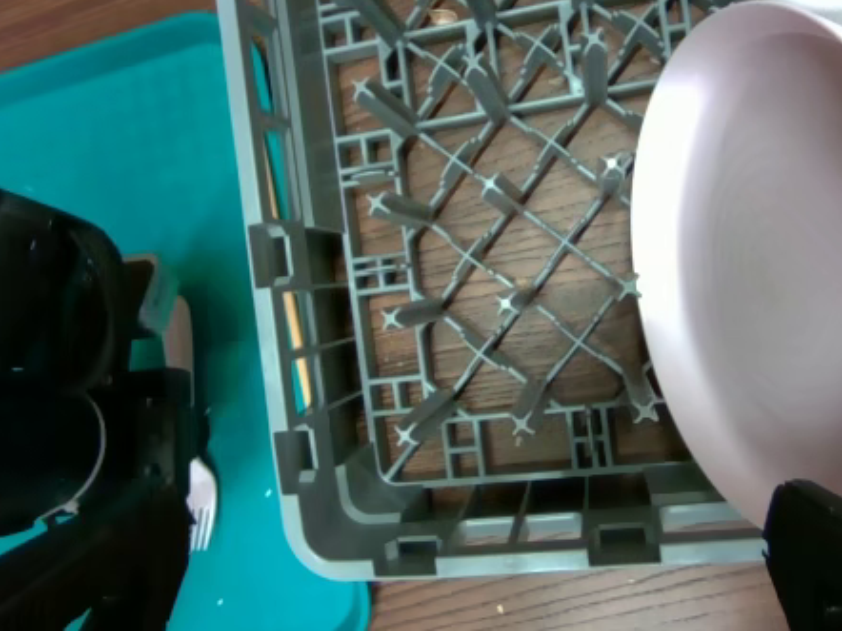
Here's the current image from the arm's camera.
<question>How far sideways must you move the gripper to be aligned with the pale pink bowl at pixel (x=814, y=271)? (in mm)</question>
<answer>Right by 117 mm</answer>
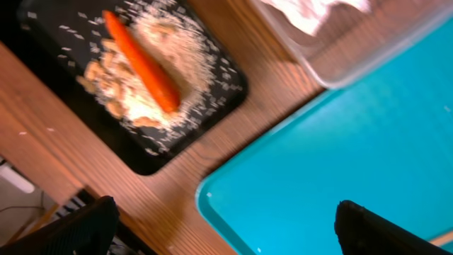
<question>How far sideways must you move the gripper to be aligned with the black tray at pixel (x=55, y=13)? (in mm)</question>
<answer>Left by 207 mm</answer>
